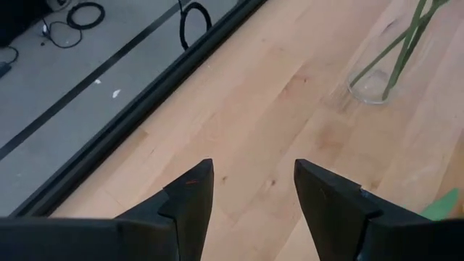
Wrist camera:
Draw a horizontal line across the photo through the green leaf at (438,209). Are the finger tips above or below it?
above
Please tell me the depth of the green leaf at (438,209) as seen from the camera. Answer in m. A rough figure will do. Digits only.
0.20
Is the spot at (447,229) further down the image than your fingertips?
yes
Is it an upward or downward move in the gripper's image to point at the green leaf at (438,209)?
down
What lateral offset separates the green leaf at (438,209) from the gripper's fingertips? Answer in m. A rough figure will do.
right by 0.17
